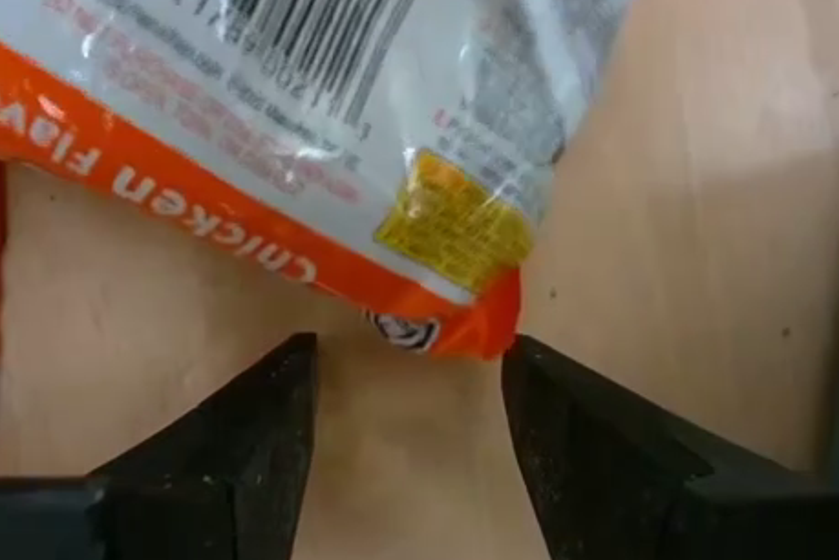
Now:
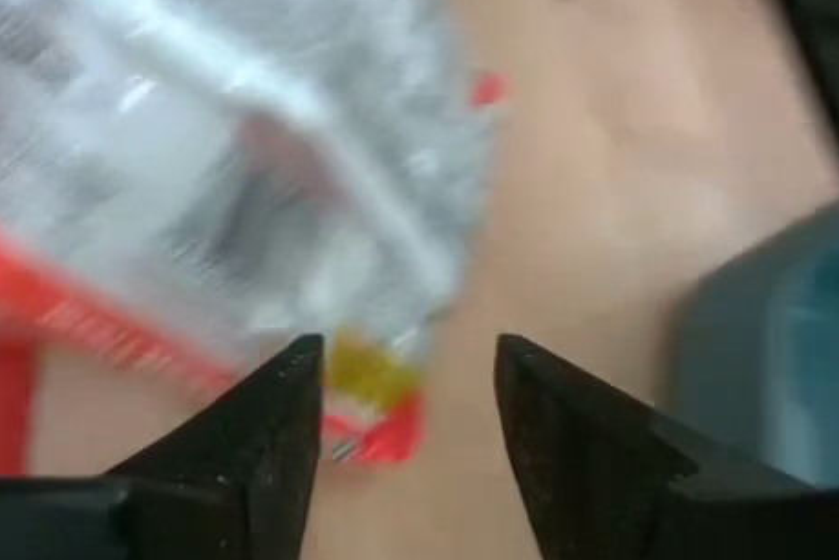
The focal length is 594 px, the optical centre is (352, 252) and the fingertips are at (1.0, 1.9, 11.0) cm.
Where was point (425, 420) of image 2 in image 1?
[526, 293]
